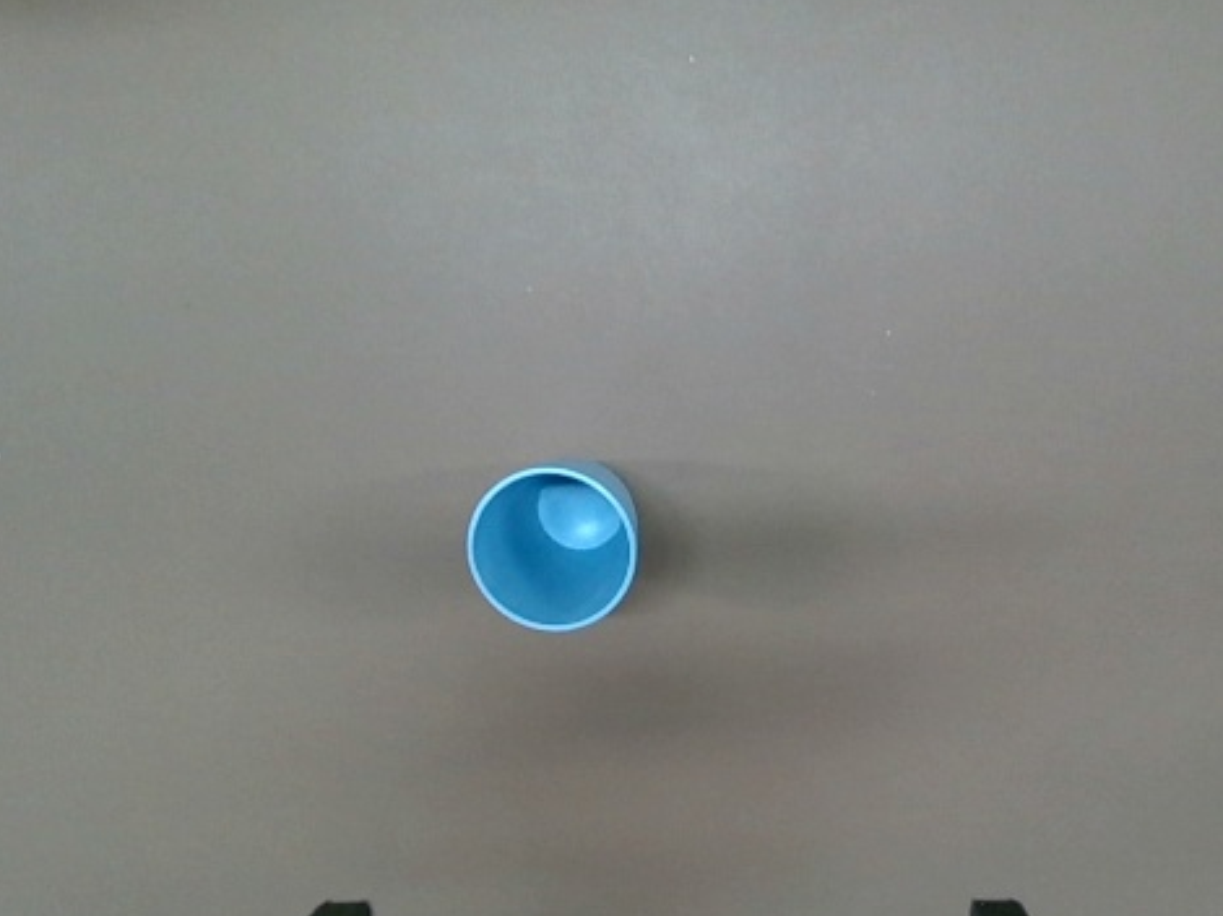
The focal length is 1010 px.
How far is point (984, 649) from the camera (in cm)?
60.1
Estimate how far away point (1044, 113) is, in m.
0.523
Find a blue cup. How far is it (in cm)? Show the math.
Location: (555, 529)
Opposite edges: (469, 546), (636, 546)
Apparent size = 636 - 469 = 167 px
Actual size ≈ 9.0 cm
Distance = focal length * actual size / apparent size = 1010 * 9.0 / 167 = 54.4 cm
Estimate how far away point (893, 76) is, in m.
0.517
